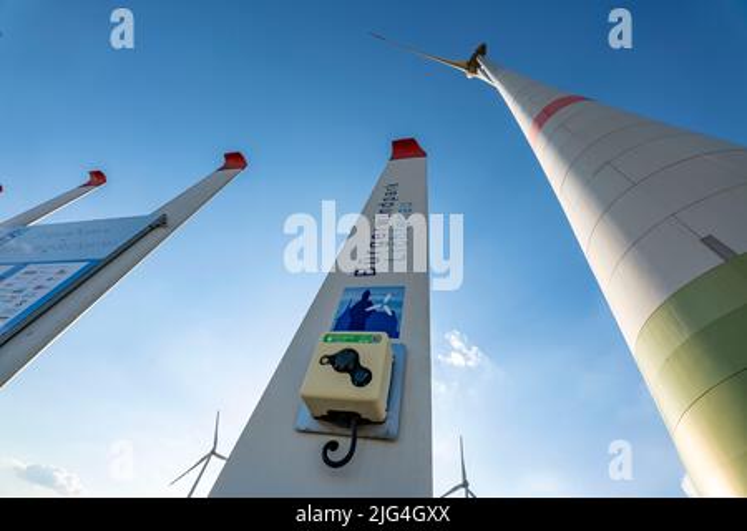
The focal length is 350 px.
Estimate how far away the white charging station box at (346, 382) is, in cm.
96.7
